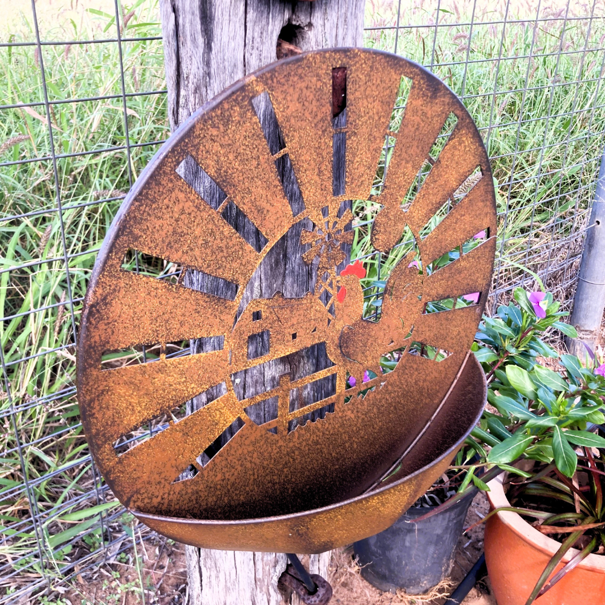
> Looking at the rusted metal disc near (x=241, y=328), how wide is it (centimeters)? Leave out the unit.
39.2
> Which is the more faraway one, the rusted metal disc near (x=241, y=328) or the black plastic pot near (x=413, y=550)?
black plastic pot
